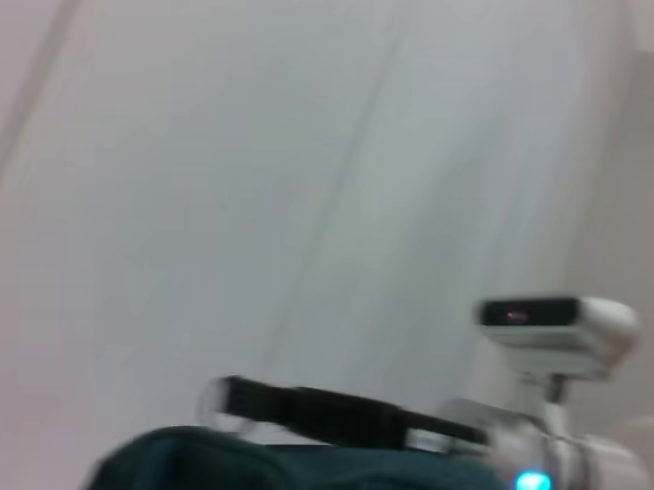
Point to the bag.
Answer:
(288, 487)

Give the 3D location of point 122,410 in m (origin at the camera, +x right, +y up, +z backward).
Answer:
(-0.169, -0.137, -0.597)

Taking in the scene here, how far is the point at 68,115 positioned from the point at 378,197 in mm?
449

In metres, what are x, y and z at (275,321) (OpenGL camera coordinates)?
(-0.054, -0.080, -0.750)

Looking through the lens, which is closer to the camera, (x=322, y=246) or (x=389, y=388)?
(x=322, y=246)

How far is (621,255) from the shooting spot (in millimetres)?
1707

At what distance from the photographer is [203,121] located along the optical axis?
58.5 cm

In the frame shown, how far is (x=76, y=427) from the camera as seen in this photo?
1.838ft

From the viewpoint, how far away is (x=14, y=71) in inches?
17.47

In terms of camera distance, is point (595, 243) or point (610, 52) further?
point (595, 243)

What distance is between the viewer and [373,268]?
902mm

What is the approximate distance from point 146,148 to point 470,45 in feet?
1.840

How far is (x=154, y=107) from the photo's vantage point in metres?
0.540

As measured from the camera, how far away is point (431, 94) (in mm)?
905

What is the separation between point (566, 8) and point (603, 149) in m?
0.555

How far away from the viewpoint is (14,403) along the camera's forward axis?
50.5 centimetres

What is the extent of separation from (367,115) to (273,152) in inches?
6.55

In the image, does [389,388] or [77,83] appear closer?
[77,83]
